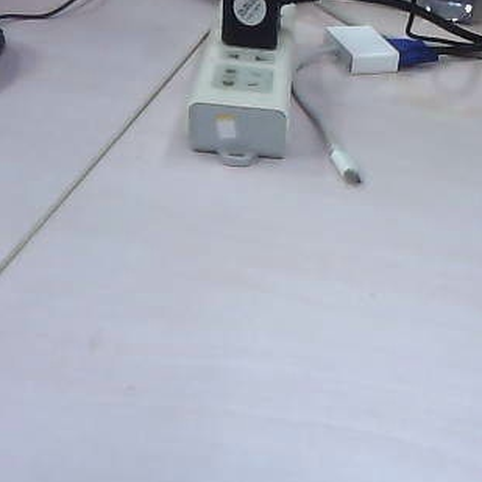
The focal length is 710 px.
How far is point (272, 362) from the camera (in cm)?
28.6
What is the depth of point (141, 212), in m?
0.357
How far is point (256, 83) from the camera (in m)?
0.412
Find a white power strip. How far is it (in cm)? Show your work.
Location: (241, 94)
Edges: (195, 80), (291, 88)
Size in the image = √((291 - 195)² + (88 - 80)²) = 96 px
True size ≈ 5.5 cm
Depth = focal length × true size / size in the image = 710 × 5.5 / 96 = 40.7 cm
